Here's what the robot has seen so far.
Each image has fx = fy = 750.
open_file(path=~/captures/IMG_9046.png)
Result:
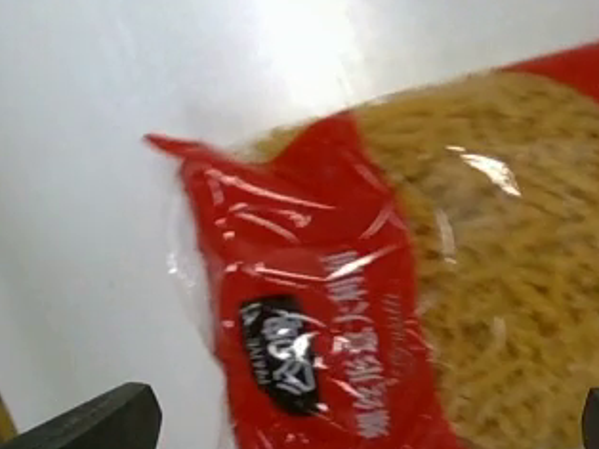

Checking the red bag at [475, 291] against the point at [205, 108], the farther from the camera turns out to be the point at [205, 108].
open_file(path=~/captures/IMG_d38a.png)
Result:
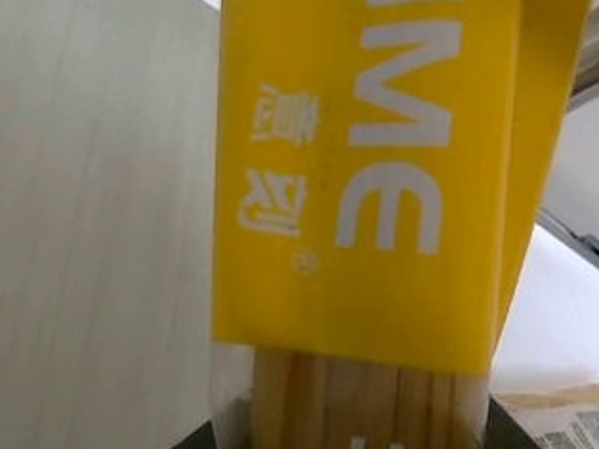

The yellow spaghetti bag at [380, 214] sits 10 cm from the camera.
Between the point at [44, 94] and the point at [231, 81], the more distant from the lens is the point at [44, 94].
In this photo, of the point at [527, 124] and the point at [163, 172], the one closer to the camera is the point at [527, 124].
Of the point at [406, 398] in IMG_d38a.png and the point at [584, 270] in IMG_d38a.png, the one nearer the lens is the point at [406, 398] in IMG_d38a.png.
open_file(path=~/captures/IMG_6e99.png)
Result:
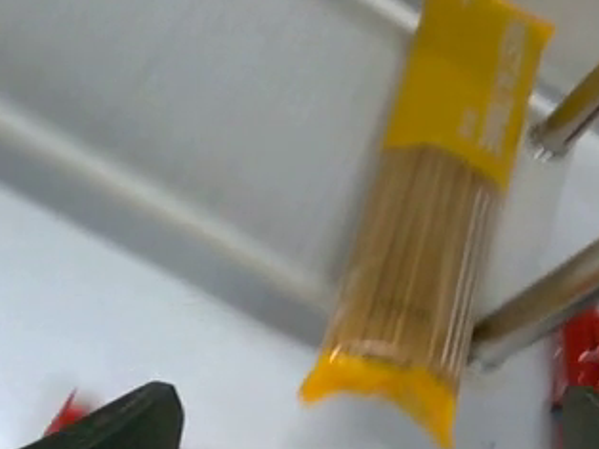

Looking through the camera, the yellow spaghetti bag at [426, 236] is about 38 cm away.
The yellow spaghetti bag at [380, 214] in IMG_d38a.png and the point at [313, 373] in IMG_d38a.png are 2 cm apart.
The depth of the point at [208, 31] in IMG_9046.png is 32 cm.
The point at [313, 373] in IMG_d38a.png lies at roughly 10 cm from the camera.
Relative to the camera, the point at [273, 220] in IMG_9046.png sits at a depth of 28 cm.
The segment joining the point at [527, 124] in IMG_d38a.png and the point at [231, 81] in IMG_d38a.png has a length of 5 cm.
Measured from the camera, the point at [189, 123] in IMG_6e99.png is 40 cm away.
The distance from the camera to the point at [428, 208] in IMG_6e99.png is 39 cm.
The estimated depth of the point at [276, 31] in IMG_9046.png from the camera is 32 cm.
